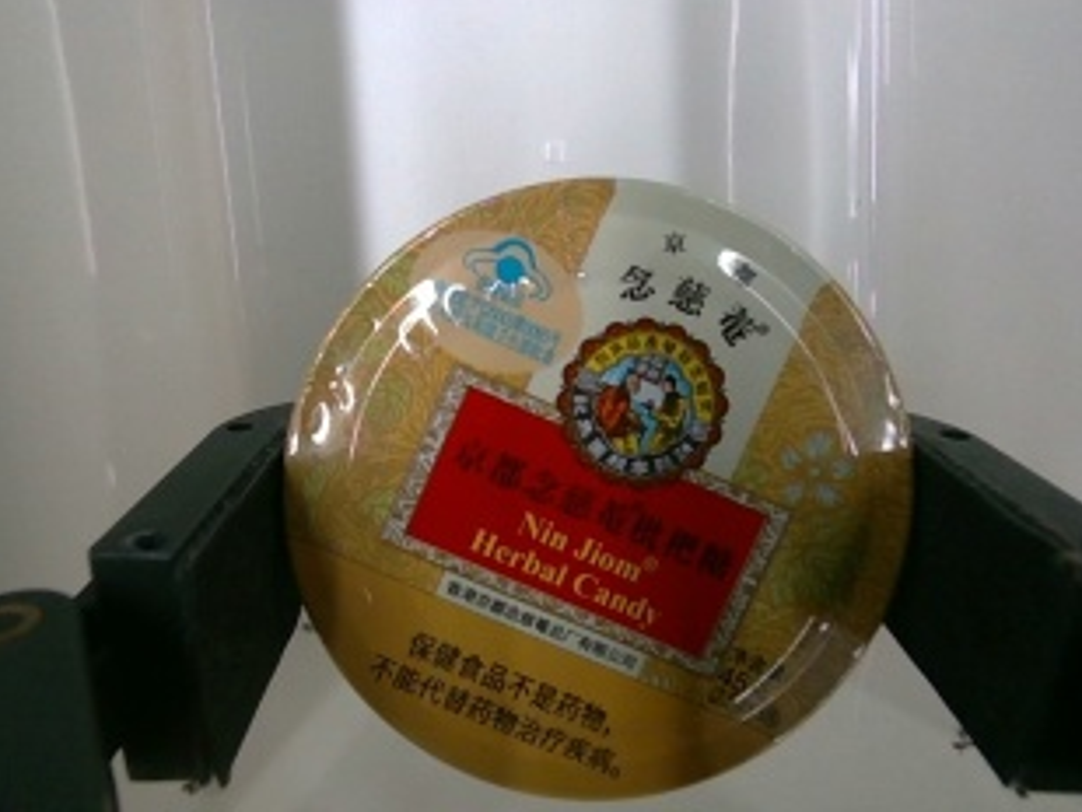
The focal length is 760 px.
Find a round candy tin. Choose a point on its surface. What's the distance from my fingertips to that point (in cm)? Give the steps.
Where the fingertips would meet: at (567, 436), depth ≈ 11.2 cm
Round candy tin: at (597, 453), depth ≈ 8.0 cm
Ahead = object depth - fingertip depth = 8.0 - 11.2 = -3.2 cm
Right of the fingertips ≈ 0.1 cm
Down from the fingertips ≈ 0.0 cm
Straight-line distance = sqrt(ahead^2 + right^2 + down^2) = sqrt((-3.2)^2 + 0.1^2 + 0.0^2) = 3.2 cm
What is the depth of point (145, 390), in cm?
18.2
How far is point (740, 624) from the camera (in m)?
0.08
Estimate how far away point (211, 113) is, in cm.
17.3
